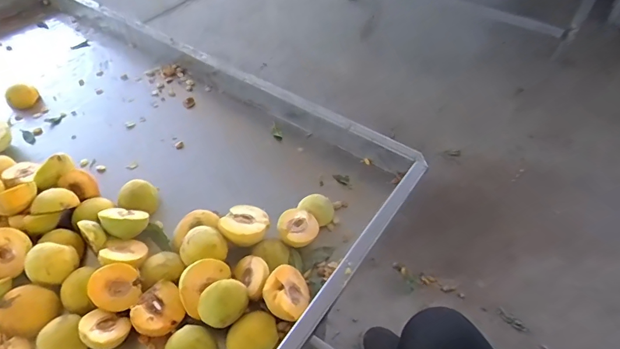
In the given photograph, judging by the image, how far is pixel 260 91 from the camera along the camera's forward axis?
0.81 m

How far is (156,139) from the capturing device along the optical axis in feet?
2.57

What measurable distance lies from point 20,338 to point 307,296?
34.8 centimetres

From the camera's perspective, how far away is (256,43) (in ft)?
5.79

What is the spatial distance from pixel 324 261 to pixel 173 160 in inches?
13.69

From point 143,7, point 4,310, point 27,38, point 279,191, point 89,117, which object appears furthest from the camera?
point 143,7

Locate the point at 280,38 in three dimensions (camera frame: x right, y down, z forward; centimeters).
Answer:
(-11.9, -54.8, 170.8)

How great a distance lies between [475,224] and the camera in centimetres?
111.2

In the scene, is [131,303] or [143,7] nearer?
[131,303]

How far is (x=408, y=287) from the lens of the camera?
987mm

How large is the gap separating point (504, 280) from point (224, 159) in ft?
2.67

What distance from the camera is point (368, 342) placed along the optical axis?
0.90m

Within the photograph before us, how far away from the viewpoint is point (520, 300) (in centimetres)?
109.5

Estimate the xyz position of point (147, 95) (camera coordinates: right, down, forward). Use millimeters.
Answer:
(-324, -158, 845)

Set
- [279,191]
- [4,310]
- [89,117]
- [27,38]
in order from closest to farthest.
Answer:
[4,310]
[279,191]
[89,117]
[27,38]

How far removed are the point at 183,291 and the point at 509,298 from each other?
91.1cm

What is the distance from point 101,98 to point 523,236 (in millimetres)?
1028

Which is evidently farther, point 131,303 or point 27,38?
point 27,38

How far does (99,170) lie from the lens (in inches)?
28.34

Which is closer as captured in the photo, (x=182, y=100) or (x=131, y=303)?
(x=131, y=303)

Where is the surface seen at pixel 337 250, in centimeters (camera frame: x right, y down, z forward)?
(4.1, 11.2, 62.6)

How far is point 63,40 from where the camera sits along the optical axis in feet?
3.22

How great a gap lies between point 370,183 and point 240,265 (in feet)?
0.89
